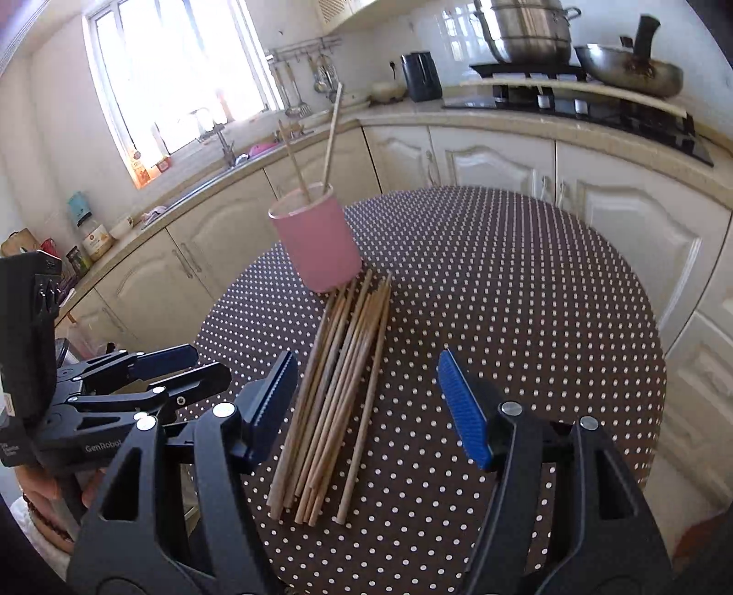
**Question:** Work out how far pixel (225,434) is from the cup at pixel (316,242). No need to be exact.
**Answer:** 0.25 metres.

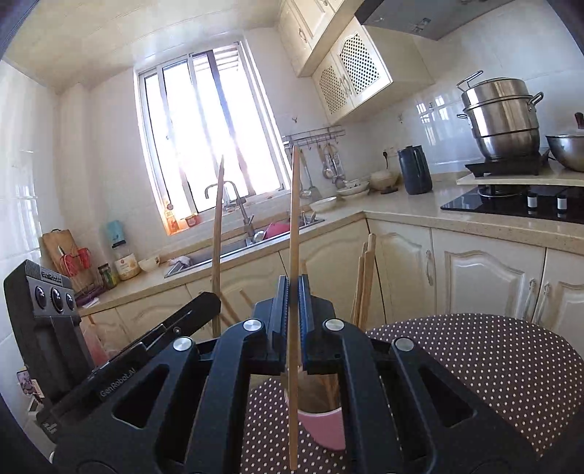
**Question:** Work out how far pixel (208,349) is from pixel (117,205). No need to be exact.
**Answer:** 1.58 metres.

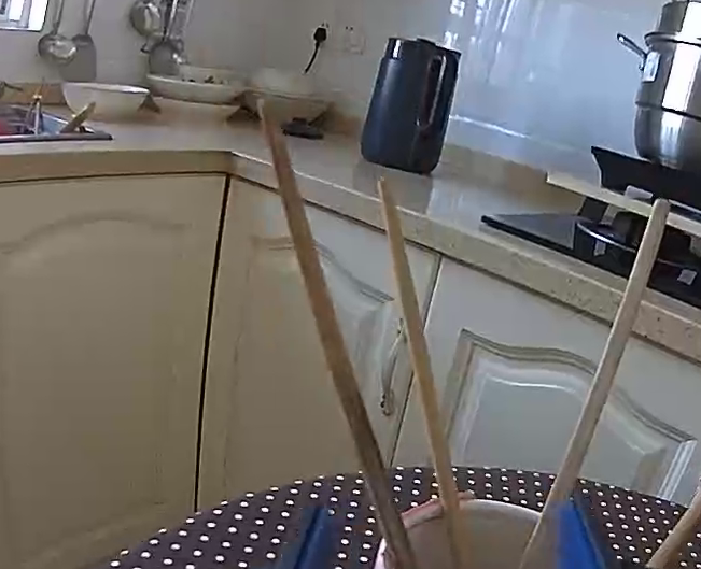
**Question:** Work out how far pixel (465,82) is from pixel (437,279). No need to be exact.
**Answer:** 0.75 metres.

